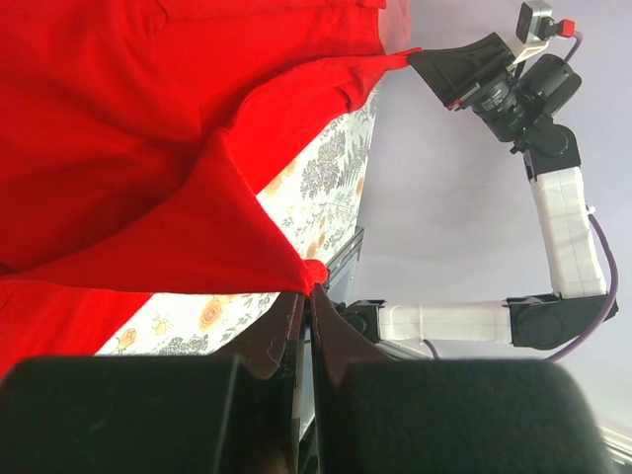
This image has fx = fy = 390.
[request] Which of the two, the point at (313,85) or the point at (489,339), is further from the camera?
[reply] the point at (489,339)
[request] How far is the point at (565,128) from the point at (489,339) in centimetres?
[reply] about 31.8 centimetres
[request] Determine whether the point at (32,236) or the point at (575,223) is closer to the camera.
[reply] the point at (32,236)
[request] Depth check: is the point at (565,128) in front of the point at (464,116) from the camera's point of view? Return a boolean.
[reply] true
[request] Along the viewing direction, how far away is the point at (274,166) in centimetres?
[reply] about 44.1 centimetres
